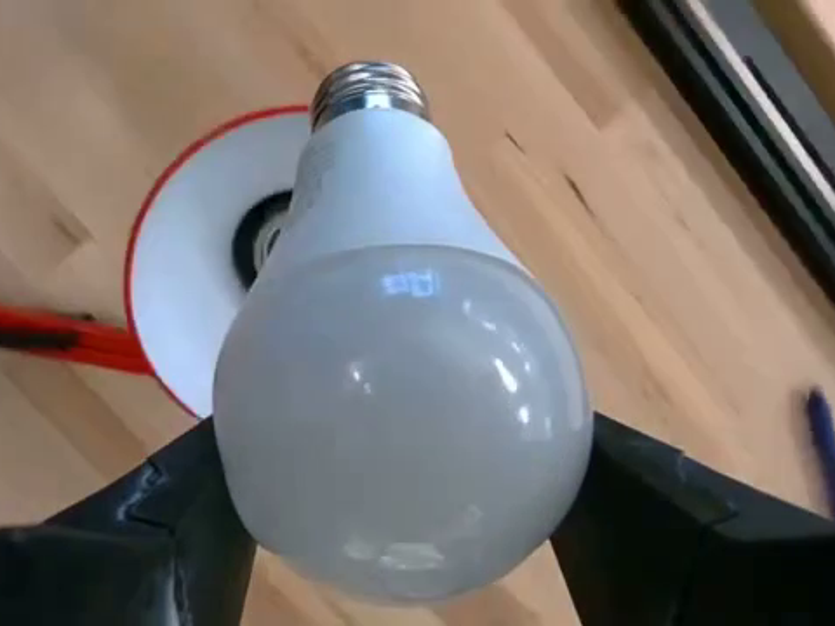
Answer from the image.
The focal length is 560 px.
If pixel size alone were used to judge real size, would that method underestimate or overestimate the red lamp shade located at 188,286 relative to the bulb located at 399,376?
Underestimate.

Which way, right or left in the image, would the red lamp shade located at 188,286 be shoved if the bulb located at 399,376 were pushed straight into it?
Left.

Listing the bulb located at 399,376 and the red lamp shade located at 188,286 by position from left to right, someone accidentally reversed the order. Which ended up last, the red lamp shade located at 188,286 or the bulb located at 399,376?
The red lamp shade.

